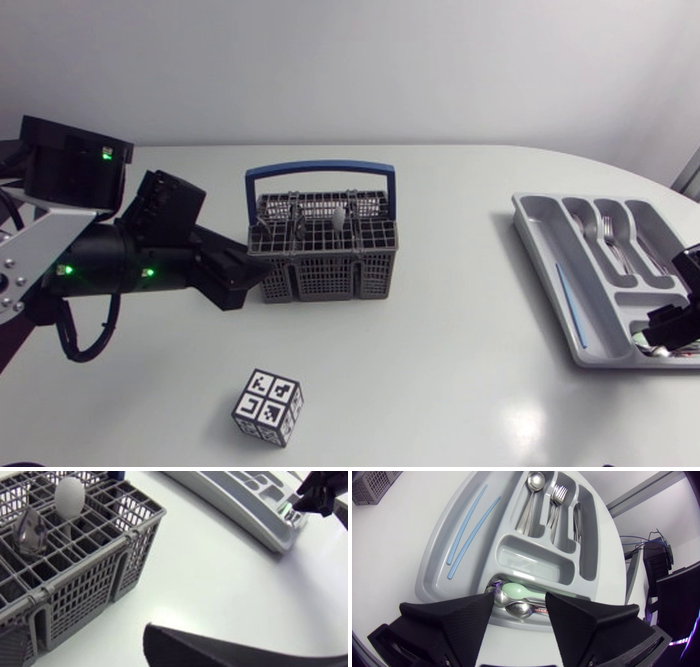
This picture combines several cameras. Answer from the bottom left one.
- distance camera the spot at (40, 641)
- 0.243 metres
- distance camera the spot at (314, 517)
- 0.728 metres
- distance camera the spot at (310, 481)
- 0.521 metres
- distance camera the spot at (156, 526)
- 0.284 metres
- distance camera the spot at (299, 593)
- 0.471 metres
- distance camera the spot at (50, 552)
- 0.203 metres
